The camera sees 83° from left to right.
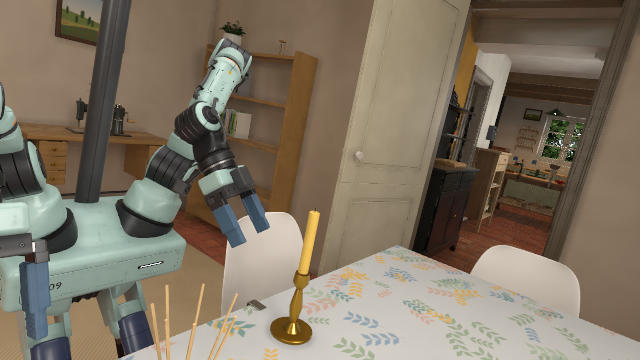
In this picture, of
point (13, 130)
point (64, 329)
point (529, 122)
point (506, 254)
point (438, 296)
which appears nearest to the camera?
point (13, 130)

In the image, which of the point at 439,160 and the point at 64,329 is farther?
the point at 439,160

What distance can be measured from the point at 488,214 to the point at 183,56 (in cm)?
474.5

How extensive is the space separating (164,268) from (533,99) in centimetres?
954.8

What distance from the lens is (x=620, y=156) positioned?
2.033m

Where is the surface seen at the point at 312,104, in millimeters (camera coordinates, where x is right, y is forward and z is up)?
(-57, 2760, 574)

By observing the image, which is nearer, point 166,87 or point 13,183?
point 13,183

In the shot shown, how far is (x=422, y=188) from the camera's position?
2.622 m

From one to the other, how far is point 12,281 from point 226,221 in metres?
0.436

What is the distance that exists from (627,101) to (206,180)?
2383 mm

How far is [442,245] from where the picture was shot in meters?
3.593

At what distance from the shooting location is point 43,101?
8.383 ft

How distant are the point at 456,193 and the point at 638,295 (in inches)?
64.91

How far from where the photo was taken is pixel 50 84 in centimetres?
256.1

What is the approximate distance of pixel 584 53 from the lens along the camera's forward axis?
3568 millimetres

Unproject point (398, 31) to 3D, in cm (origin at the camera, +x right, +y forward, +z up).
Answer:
(44.4, 205.4, 83.9)

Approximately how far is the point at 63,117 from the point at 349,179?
218.2 cm

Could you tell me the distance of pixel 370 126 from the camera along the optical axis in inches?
83.18

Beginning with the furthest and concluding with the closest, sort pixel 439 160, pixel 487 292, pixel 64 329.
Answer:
pixel 439 160, pixel 487 292, pixel 64 329

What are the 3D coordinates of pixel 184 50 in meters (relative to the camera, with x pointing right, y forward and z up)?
(-1.219, 3.268, 1.165)

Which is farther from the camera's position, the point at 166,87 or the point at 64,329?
the point at 166,87

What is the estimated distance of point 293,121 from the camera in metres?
2.679

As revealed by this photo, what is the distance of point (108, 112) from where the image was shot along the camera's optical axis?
833mm
